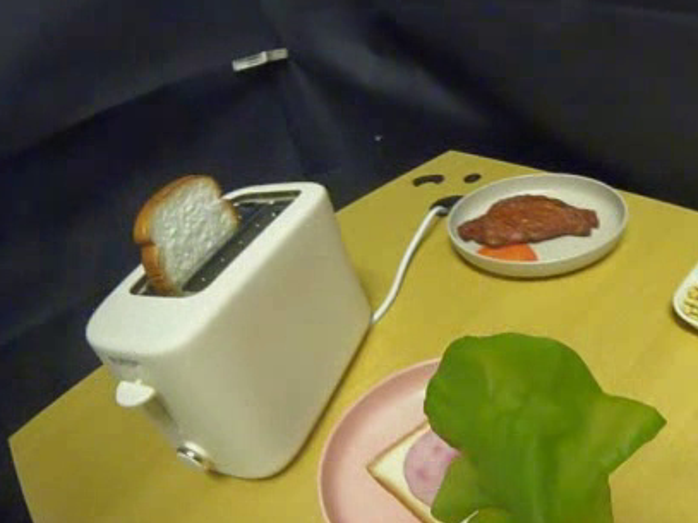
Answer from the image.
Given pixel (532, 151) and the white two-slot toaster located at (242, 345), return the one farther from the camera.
pixel (532, 151)

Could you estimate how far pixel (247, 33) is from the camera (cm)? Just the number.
99.0

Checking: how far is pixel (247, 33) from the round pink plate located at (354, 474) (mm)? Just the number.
932

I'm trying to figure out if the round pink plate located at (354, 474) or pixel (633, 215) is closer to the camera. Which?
round pink plate located at (354, 474)

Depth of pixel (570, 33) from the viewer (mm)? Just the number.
616

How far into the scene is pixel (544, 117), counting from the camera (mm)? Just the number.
728

